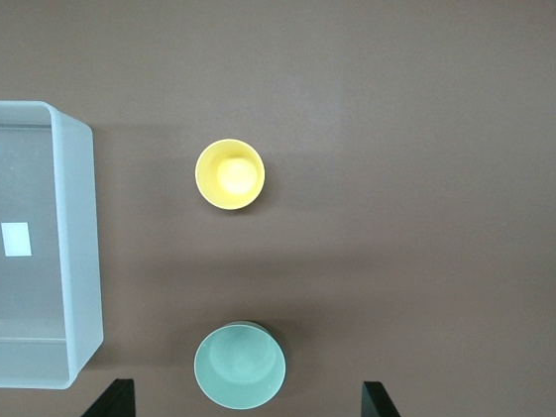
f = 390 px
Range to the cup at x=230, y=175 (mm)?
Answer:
504
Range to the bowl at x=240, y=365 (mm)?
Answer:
553
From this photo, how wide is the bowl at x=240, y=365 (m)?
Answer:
0.121
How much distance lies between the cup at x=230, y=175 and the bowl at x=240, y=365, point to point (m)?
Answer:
0.270
